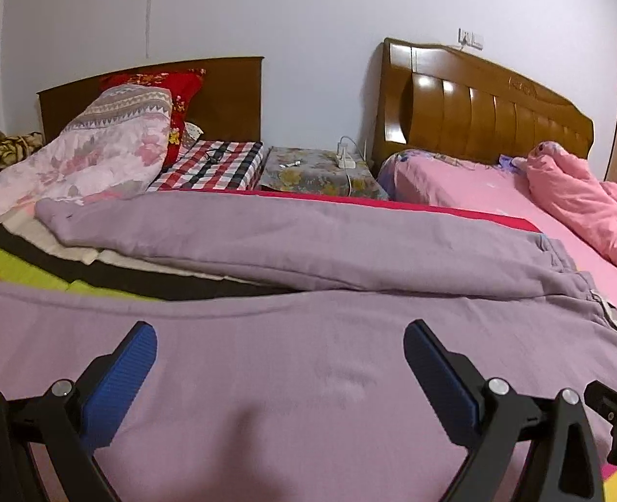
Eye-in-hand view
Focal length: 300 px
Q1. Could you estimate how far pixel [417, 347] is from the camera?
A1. 10.0cm.

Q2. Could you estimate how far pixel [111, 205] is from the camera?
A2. 41.2cm.

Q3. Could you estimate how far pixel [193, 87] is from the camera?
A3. 122.5cm.

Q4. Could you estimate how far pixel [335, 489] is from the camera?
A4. 14.4cm.

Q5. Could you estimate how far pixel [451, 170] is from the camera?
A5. 115.0cm.

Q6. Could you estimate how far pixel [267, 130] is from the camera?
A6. 148.4cm.

